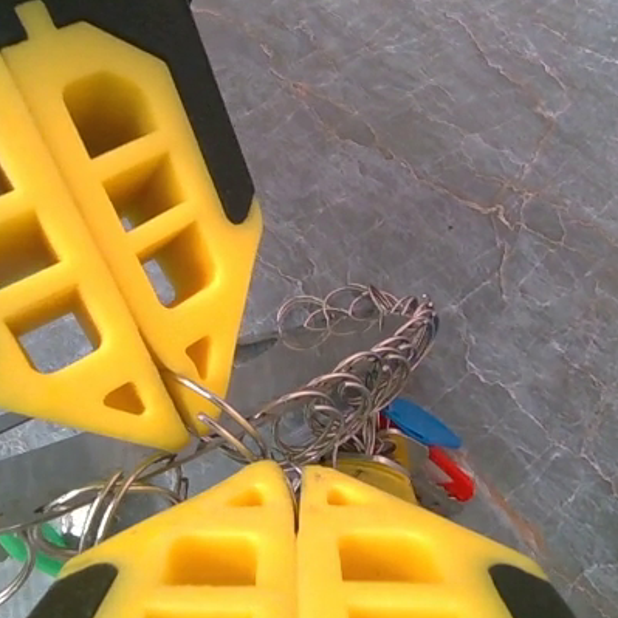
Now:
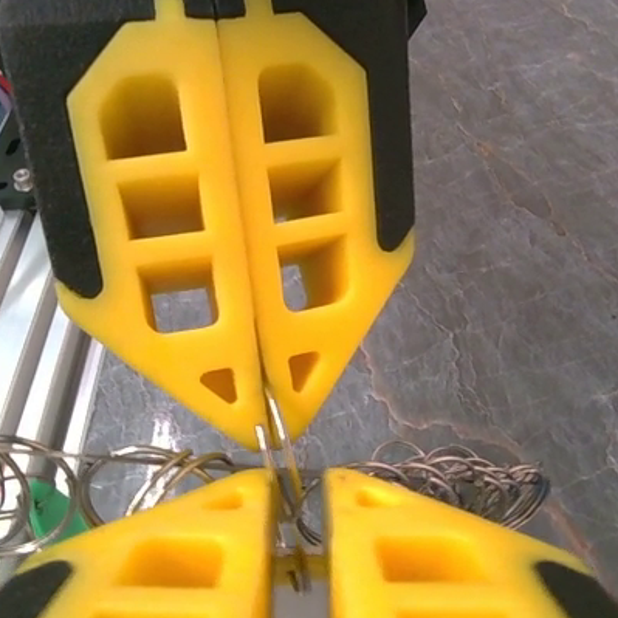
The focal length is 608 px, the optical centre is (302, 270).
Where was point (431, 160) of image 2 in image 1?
[250, 111]
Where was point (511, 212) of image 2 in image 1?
[338, 147]
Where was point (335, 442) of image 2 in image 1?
hidden
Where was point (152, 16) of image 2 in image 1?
moved
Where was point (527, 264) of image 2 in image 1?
[361, 194]
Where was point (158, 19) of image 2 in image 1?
moved
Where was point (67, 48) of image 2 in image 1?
moved
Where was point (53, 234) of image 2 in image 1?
moved
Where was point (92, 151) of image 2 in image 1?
moved
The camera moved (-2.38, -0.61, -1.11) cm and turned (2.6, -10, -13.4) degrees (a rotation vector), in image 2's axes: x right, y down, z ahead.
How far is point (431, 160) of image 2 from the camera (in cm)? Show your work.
Same point in image 1: (250, 111)
Lens distortion: small
With the camera's turn undone = (250, 111) rotated by (-2.6, 10, 13.4) degrees = (390, 144)
Parallax in x = 390 - 431 = -41 px
Pixels from centre = 390 - 302 = 88 px
Depth = (focal length × move right - pixels from centre × move ahead) / parallax = (608 × (-2.38) - 88 × (-1.11)) / (-41) = (-1447.04 - (-97.68)) / (-41) = -1349.36 / (-41) = 32.9 cm
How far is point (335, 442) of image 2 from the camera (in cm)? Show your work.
Same point in image 1: hidden, so can't triangulate
Depth ≈ 23.2 cm
